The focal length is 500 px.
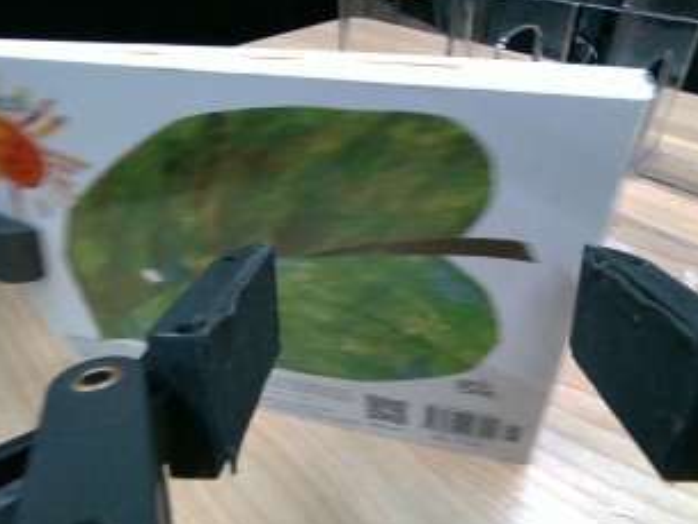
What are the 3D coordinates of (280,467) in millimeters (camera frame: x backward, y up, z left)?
(-171, -70, 23)

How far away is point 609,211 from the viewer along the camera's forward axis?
9.2cm

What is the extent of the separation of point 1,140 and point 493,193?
12.9 centimetres

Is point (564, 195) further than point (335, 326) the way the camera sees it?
No

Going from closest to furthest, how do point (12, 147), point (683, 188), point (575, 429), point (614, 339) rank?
point (614, 339), point (12, 147), point (575, 429), point (683, 188)

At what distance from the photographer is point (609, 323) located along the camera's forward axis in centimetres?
8.0

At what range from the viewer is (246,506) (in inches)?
6.38

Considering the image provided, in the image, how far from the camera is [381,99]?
101 mm

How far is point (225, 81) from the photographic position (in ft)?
0.355

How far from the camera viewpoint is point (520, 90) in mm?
93

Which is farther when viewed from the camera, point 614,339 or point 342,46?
point 342,46

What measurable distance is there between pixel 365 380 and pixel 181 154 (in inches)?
3.37

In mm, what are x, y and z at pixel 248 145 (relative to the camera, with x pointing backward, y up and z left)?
(-116, 27, 23)

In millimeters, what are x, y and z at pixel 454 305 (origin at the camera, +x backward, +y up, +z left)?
(-129, -11, -28)

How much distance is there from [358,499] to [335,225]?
9.4cm

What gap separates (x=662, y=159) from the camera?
0.315 m

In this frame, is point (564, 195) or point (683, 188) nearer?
point (564, 195)

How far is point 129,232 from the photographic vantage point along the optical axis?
0.476ft

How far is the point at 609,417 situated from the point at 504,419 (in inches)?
2.09

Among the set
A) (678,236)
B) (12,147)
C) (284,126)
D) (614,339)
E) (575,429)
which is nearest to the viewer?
(614,339)

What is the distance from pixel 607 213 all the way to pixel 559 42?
0.277 m

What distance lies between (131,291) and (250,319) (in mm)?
95

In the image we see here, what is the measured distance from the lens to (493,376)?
0.464ft
